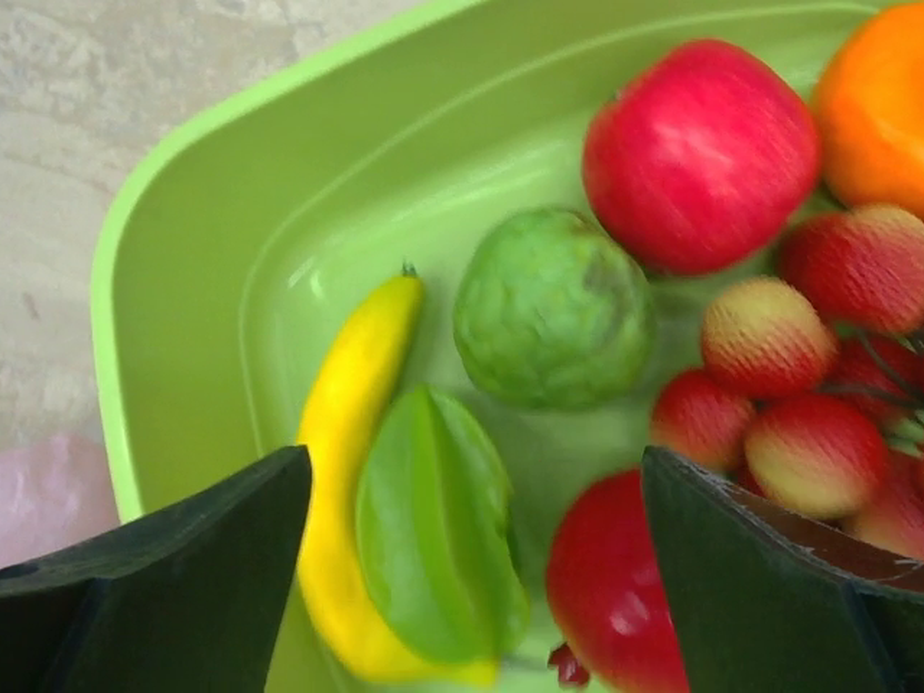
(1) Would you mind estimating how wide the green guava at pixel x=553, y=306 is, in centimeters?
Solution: About 6.6 centimeters.
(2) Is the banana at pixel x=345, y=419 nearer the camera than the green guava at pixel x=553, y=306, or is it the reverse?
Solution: The green guava.
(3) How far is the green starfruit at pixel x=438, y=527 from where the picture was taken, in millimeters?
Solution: About 207 millimeters.
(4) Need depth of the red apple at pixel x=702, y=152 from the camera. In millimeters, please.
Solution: About 192 millimeters.
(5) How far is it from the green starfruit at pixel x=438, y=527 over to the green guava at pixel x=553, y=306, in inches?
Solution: About 3.2 inches.
